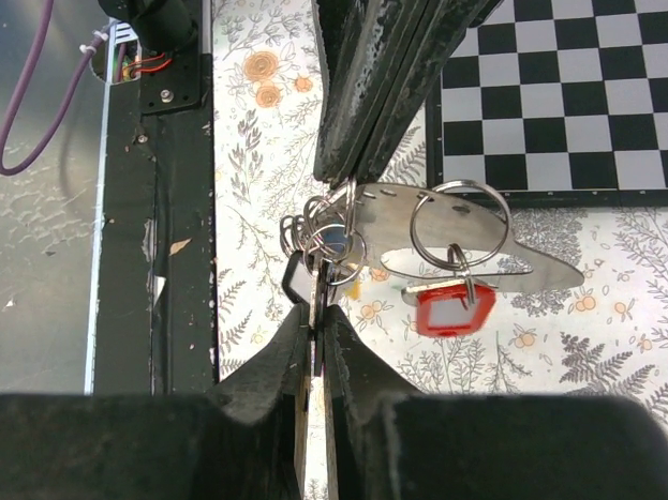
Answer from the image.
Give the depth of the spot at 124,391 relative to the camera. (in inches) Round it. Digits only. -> 16
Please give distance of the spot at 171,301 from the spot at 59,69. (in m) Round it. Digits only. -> 0.34
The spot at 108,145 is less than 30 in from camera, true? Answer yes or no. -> Yes
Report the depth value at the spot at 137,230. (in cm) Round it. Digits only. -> 47
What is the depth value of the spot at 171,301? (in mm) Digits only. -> 442
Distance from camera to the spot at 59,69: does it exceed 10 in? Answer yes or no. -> Yes
